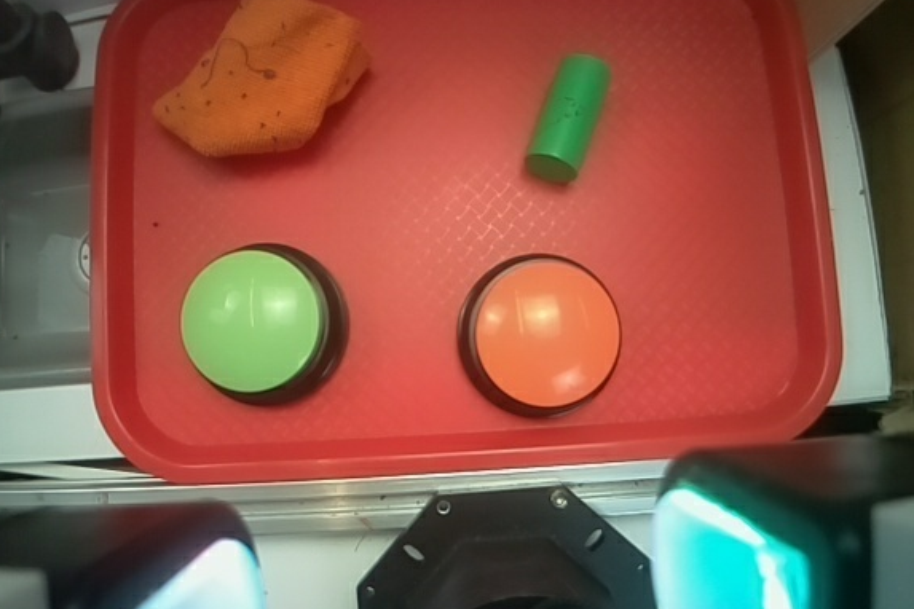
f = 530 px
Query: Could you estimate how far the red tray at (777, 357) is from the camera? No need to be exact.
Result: Approximately 29 cm.
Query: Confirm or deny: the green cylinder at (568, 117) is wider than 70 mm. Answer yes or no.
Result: No
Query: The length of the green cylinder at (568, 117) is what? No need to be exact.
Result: 7 cm, roughly.
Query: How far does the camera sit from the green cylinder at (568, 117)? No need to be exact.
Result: Looks like 28 cm.
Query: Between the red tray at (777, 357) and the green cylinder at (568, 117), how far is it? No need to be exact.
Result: approx 18 cm
